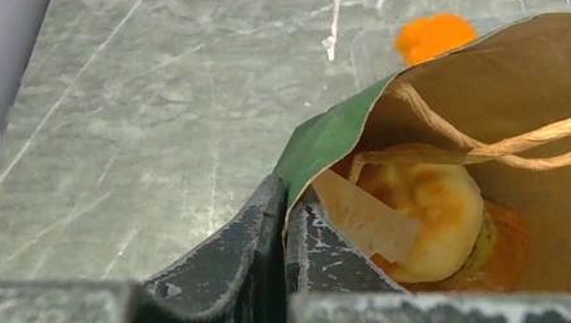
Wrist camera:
Q: What's the camera depth reading for the point at column 288, row 61? Report lengths in cm. Digits only.
A: 50.4
Q: What's the camera depth reading for the point at column 228, row 120? Report lengths in cm. Digits only.
A: 48.3
Q: What's the camera depth reading for the point at column 182, row 162? Report lengths in cm. Digits only.
A: 47.0
Q: What's the camera depth reading for the point at column 532, row 98? Report lengths in cm. Digits only.
A: 17.4
Q: What's the camera depth reading for the point at column 303, row 10? Report lengths in cm. Digits only.
A: 52.4
Q: What's the camera depth reading for the point at column 212, row 198? Report lengths in cm. Digits only.
A: 45.6
Q: What depth does the camera see the point at column 133, row 160 at? Report lengths in cm. Digits only.
A: 47.3
Q: What's the straight distance from the point at column 133, row 160 over to the point at column 303, row 10? Report lengths in cm. Digits only.
A: 20.9
